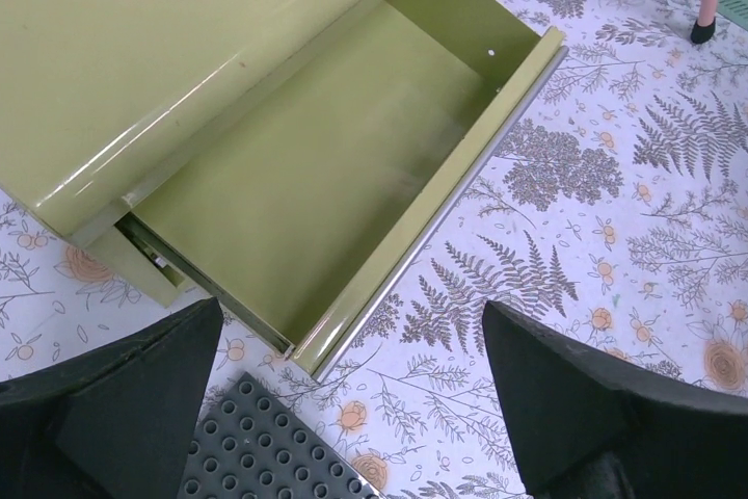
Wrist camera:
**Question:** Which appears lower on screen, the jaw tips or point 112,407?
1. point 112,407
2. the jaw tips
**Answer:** 1. point 112,407

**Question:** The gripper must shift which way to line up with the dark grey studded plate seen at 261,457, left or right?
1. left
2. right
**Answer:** 1. left

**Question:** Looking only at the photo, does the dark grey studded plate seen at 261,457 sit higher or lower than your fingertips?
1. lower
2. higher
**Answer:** 1. lower

